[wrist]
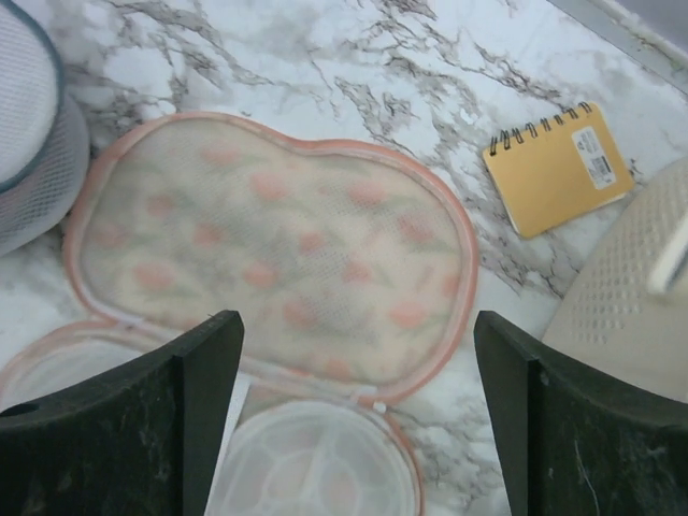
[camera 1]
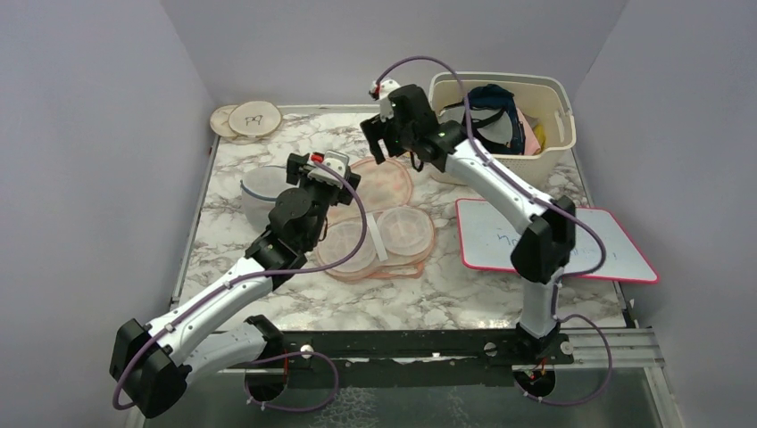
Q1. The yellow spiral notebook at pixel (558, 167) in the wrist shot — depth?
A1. Approximately 37.5 centimetres.

